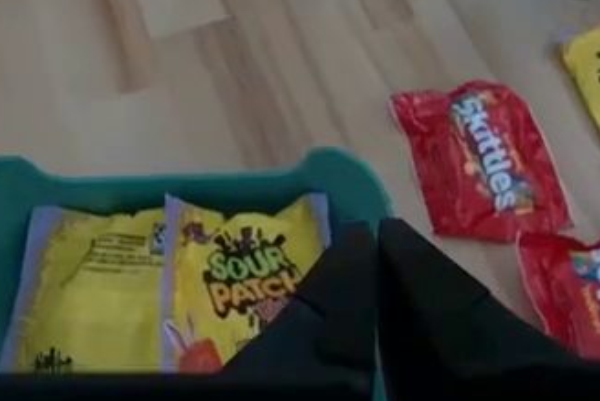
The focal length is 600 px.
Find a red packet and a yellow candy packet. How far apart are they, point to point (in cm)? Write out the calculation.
Red packet: pixel (489, 182), depth ≈ 27.3 cm
Yellow candy packet: pixel (86, 314), depth ≈ 21.1 cm
Gap across the image ≈ 16.8 cm
Depth gap = 27.3 - 21.1 = 6.2 cm
Distance = sqrt(gap across the image^2 + depth gap^2) = sqrt(16.8^2 + 6.2^2) = 17.9 cm
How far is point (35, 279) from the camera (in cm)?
22.3
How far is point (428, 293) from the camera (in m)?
0.075
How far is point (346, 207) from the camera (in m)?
0.231
